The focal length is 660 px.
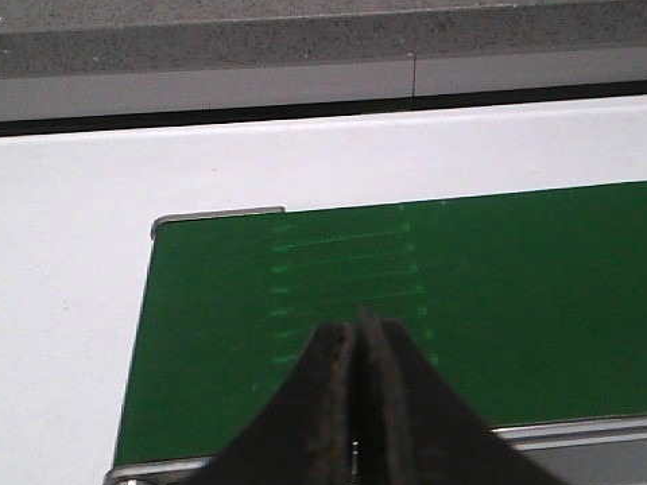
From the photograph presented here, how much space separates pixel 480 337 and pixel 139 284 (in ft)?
0.787

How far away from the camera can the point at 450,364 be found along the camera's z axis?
0.319m

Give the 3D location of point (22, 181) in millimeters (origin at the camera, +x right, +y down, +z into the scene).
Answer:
(-238, -49, 538)

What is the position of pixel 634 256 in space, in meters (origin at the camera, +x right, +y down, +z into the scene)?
(0.169, 0.008, 0.356)

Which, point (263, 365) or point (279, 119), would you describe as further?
point (279, 119)

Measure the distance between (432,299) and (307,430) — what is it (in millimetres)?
273

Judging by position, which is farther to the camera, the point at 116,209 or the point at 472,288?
the point at 116,209

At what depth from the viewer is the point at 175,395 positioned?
31.9 centimetres

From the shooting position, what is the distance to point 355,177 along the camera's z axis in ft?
1.702

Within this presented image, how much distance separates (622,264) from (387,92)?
0.280 m

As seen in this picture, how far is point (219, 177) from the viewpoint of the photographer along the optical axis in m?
0.528

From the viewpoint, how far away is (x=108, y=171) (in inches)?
21.23

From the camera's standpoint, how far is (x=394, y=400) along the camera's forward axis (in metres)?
0.088

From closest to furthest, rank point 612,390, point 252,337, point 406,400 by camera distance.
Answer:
point 406,400, point 612,390, point 252,337

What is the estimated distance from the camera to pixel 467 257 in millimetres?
364

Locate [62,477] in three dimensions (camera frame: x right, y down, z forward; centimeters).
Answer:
(-13.9, 12.5, 36.8)

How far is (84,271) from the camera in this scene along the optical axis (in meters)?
0.467

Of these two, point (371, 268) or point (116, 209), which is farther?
point (116, 209)

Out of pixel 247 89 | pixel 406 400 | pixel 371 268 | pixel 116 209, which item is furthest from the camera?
pixel 247 89

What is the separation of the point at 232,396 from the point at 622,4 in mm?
420

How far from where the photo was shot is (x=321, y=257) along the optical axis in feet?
1.219

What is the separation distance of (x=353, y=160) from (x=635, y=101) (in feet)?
0.834

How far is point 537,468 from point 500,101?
0.552 m
